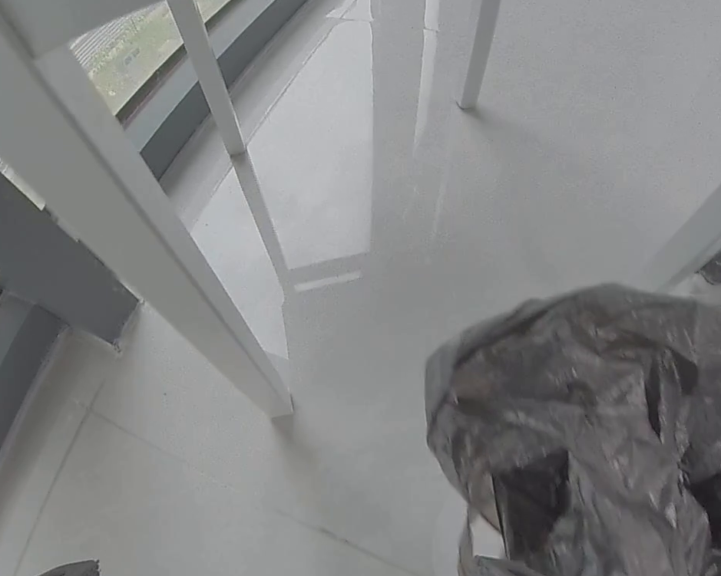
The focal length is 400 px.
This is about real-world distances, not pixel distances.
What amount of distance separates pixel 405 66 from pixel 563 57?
0.301 metres

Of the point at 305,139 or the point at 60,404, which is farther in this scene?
the point at 305,139

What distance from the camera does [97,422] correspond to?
35.2 centimetres

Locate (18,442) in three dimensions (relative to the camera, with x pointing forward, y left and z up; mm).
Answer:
(333, 399, -169)

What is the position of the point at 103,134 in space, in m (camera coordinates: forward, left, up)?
(0.091, 0.065, 0.044)

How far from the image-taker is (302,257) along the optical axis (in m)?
0.451

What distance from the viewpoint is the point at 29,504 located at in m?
0.300

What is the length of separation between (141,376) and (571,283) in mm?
491

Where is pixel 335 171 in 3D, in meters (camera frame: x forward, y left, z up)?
(0.514, 0.028, 0.149)

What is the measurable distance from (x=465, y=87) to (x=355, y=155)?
187 mm

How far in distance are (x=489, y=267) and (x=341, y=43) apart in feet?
1.589

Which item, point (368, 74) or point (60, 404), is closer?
point (60, 404)

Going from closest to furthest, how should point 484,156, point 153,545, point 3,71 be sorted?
point 3,71
point 153,545
point 484,156

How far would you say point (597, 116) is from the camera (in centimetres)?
59.3

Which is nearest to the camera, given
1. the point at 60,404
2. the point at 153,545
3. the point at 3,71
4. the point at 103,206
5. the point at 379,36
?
the point at 3,71

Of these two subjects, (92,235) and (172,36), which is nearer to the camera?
(92,235)

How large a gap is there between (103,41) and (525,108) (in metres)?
0.595

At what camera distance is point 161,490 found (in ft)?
1.061

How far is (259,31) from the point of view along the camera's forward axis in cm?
63.2

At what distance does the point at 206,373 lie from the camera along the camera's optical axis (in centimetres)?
38.4

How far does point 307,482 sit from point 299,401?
79 mm

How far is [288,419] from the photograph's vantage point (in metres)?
0.364

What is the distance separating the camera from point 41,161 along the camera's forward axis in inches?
3.24
